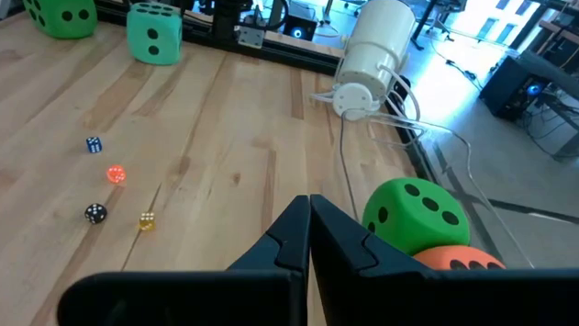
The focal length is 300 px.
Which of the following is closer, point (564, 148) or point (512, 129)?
point (564, 148)

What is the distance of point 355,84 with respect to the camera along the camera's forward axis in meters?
0.510

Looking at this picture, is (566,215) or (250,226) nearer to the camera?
(250,226)

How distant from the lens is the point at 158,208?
31.3 centimetres

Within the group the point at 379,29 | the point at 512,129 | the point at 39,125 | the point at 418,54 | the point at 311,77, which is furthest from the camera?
the point at 418,54

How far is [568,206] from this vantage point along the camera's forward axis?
2131 mm

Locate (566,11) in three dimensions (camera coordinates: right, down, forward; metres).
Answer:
(2.929, -1.598, 3.157)

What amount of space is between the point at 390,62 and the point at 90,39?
0.538 m

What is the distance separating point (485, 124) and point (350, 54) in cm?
288.3

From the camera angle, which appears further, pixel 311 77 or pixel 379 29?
pixel 311 77

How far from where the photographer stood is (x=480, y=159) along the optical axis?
2.303 m

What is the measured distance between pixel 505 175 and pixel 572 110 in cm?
120.7

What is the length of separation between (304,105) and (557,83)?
11.035 ft

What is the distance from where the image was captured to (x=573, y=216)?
204.9cm

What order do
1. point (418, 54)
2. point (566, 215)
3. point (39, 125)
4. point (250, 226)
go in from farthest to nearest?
point (418, 54), point (566, 215), point (39, 125), point (250, 226)

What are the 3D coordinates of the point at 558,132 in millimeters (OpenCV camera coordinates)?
(2465, -277, 2736)

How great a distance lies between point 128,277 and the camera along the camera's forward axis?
0.036 meters

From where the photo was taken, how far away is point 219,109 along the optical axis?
0.472 m

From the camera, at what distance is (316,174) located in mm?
418

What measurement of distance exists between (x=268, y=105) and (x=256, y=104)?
2.1cm

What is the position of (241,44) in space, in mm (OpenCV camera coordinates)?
(-102, -252, 631)

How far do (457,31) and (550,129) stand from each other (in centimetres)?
196.1

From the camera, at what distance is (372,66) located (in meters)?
0.504
